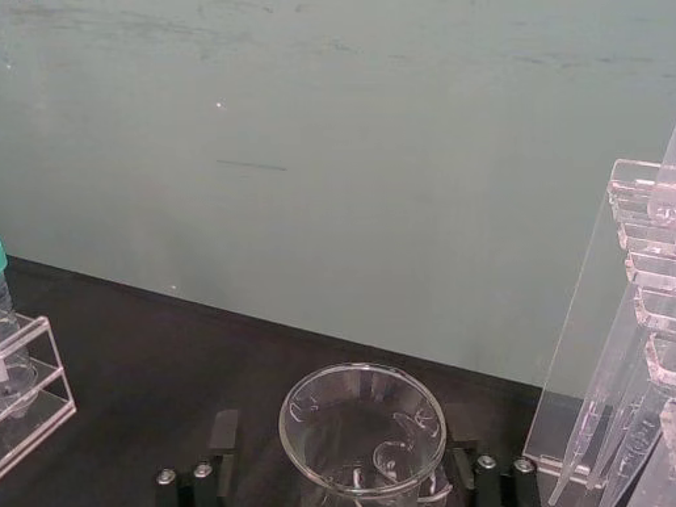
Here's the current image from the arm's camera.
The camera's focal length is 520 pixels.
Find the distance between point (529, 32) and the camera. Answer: 57.5cm.
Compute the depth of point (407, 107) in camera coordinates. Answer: 66.5cm.
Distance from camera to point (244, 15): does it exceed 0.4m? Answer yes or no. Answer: Yes.
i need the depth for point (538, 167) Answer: 65.1cm.
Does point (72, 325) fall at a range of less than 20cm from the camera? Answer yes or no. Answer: No.
